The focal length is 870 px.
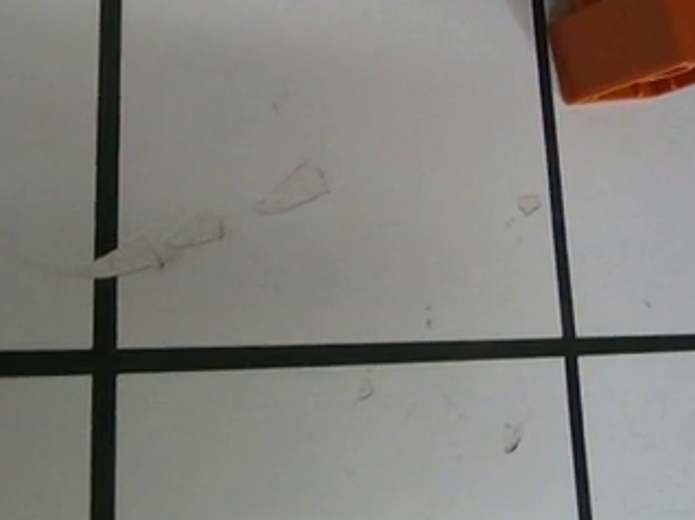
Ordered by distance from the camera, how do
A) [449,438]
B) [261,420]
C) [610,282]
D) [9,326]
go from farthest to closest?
[610,282] > [449,438] > [261,420] > [9,326]

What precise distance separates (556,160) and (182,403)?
3.93 inches

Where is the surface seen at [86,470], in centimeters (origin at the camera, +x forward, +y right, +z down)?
(13.2, -3.9, 3.2)

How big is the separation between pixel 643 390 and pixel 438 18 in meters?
0.093

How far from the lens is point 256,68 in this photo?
15.5cm

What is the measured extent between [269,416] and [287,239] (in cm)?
3.1

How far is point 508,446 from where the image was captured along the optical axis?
17.6cm

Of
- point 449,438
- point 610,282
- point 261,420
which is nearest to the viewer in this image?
point 261,420

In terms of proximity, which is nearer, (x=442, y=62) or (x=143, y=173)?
(x=143, y=173)

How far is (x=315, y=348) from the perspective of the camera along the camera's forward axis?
155 millimetres

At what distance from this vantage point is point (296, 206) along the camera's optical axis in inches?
6.14

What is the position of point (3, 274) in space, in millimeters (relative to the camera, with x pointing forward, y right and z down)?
(128, -52, 2)

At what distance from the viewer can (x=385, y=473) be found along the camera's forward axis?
16.0 cm

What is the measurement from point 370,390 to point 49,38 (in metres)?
0.083

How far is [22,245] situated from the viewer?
0.129 metres

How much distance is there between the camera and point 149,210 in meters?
0.141

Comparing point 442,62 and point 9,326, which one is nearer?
point 9,326

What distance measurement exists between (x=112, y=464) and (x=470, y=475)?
70 mm

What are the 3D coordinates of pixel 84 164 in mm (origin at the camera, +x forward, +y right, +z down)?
(136, -42, -15)

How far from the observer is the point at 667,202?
21.1 centimetres

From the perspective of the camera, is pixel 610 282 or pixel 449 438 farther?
pixel 610 282

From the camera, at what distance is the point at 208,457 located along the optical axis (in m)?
0.142

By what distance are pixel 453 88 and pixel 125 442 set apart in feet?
0.314
